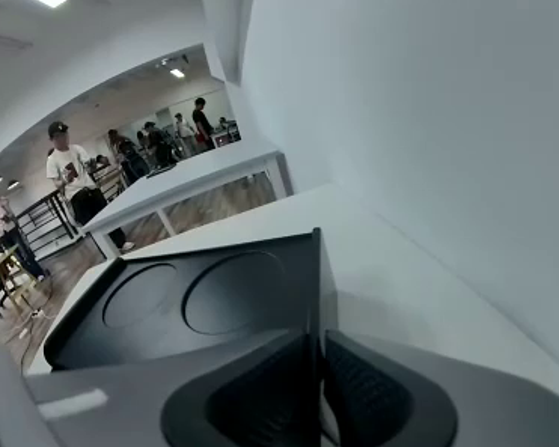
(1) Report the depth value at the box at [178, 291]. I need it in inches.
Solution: about 6.7 inches
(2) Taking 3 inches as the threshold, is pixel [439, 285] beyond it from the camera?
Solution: yes
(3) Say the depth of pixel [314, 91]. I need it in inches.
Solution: about 14.7 inches
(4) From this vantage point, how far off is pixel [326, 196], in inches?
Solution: about 16.0 inches
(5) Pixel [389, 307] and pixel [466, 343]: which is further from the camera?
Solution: pixel [389, 307]
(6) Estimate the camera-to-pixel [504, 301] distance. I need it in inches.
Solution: about 4.8 inches
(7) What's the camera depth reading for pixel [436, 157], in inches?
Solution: about 6.4 inches
